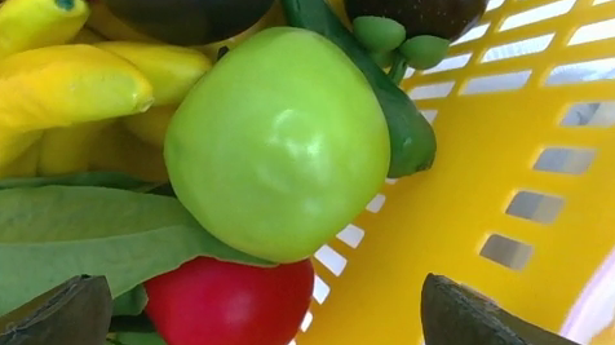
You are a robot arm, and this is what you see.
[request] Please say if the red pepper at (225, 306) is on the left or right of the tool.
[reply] left
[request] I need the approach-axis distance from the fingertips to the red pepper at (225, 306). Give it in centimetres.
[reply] 3.5 centimetres
